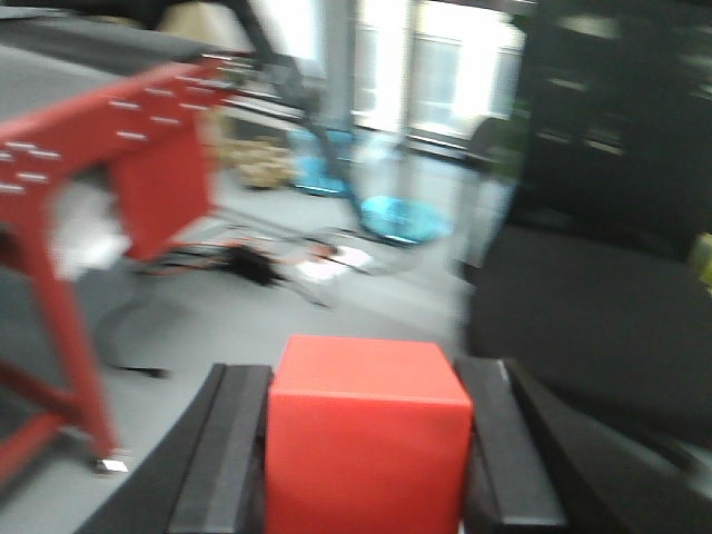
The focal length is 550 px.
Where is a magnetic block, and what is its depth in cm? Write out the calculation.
Position in the image: (369, 416)
Edge pixels: (267, 434), (468, 440)
Span in pixels = sqrt((468 - 267)^2 + (440 - 434)^2) = 201 px
Physical span: about 3.2 cm
Distance from the camera = focal length * physical span / span in pixels = 550 * 3.2 / 201 = 8.8 cm
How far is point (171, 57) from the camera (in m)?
1.12
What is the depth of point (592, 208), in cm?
156.6
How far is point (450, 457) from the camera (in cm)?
8.9
